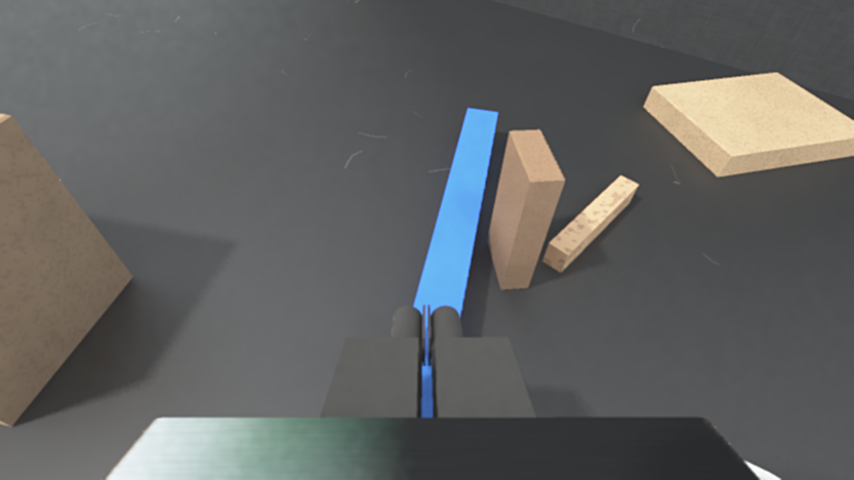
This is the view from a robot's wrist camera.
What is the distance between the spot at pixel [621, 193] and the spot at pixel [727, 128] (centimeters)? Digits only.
10.2
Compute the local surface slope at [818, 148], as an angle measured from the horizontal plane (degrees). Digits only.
89
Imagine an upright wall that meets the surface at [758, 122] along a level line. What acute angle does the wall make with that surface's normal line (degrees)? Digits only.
0
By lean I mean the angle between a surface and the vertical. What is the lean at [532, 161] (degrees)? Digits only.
90
